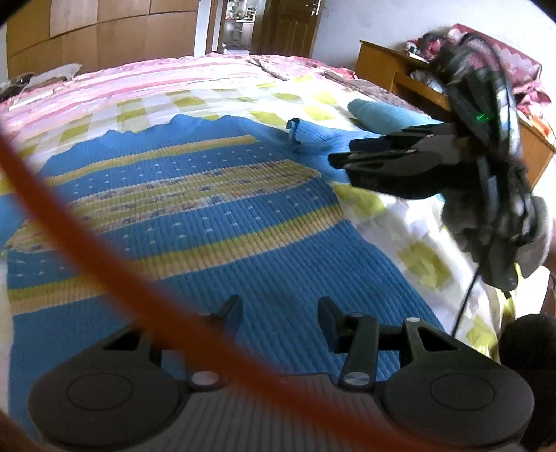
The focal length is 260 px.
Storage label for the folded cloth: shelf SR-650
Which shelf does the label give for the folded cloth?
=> The label gives shelf SR-650.
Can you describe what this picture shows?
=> A striped blue and tan cloth is spread on a bed with a checked cover, with a black gripper in front and another black robotic gripper at the right.
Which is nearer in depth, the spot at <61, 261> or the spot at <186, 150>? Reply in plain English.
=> The spot at <61, 261>.
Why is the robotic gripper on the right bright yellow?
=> It isn't yellow; it's black.
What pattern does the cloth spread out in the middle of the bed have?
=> It has wide dark blue and tan stripes.
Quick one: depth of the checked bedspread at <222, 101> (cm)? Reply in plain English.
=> Around 44.3 centimetres.
